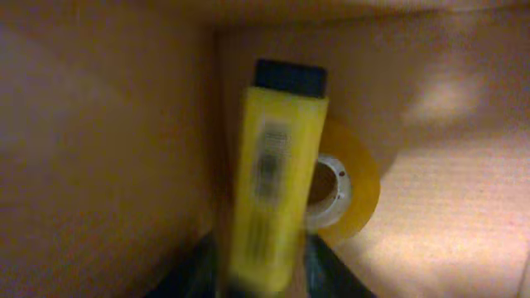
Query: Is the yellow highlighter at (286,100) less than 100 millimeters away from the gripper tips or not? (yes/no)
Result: Yes
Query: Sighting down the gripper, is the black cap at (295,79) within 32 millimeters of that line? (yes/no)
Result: No
